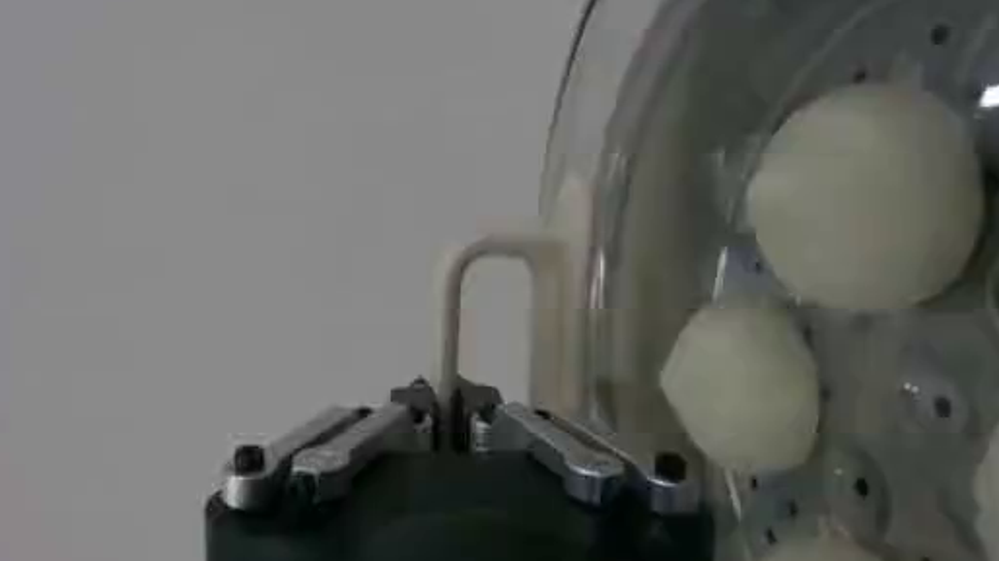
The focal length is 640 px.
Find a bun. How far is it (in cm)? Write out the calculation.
Pixel: (865, 197)
Edge pixels: (864, 80), (864, 311)
Size in pixels = 311 - 80 = 231 px
Real size ≈ 7.4 cm
Depth = focal length × real size / size in pixels = 640 × 7.4 / 231 = 20.5 cm
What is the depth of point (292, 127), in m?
0.468
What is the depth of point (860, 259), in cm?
19.9
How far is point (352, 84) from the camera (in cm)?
46.9
